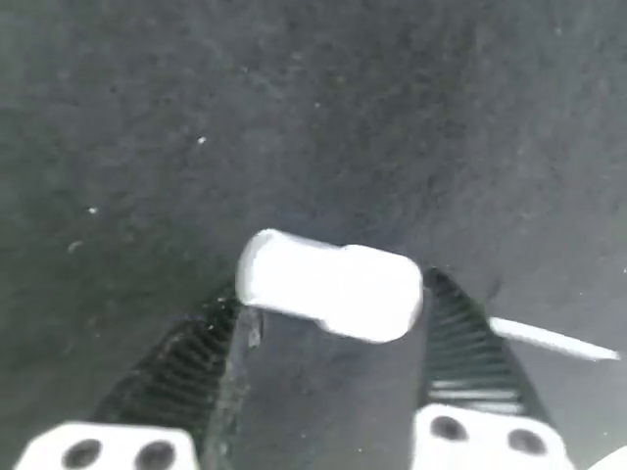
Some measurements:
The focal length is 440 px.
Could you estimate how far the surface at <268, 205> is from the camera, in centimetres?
I'd say 11.5 centimetres.

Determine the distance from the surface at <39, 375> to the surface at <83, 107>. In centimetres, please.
7.4 centimetres or so.

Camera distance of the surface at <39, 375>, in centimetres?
Roughly 11.8 centimetres.

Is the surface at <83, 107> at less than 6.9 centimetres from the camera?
no

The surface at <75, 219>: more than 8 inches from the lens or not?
no

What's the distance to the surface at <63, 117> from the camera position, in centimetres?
Around 9.1 centimetres.

